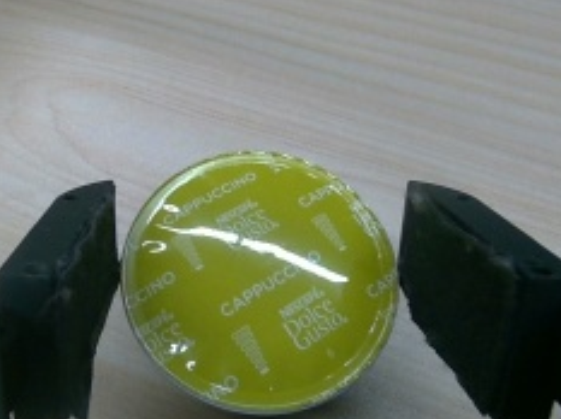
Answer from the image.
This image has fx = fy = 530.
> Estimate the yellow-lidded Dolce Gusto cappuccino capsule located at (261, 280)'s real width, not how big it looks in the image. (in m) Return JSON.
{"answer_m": 0.04}
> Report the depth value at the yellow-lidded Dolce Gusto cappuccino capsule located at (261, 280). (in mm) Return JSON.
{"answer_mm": 83}
